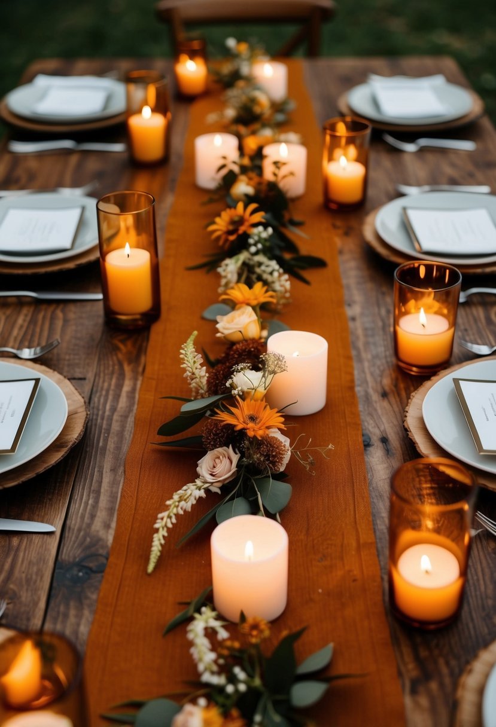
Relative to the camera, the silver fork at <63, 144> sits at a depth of 2.34 m.
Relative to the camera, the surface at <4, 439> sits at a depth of 1.50 m.
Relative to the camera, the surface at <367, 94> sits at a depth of 2.48 m.
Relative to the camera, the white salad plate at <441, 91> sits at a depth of 2.50 m.
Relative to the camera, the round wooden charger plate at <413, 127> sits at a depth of 2.35 m.
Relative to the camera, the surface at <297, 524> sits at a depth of 1.45 m.
